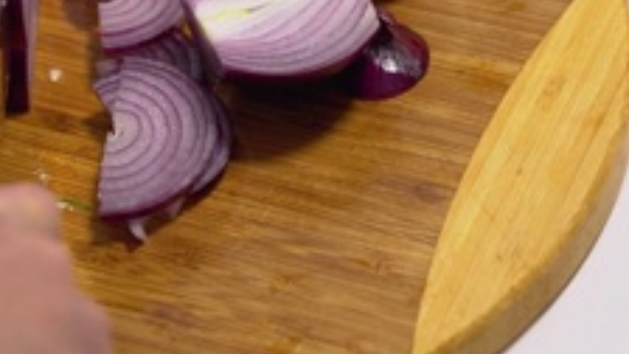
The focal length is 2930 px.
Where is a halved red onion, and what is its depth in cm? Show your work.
Pixel: (279, 4)
Edges: (183, 1), (374, 7)
Size in pixels = sqrt((374 - 183)^2 + (7 - 1)^2) = 191 px
Physical size ≈ 7.4 cm
Distance = focal length * physical size / size in pixels = 2930 * 7.4 / 191 = 113.5 cm
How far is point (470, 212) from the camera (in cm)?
108.1
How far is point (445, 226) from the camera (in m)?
1.078
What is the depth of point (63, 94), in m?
1.166
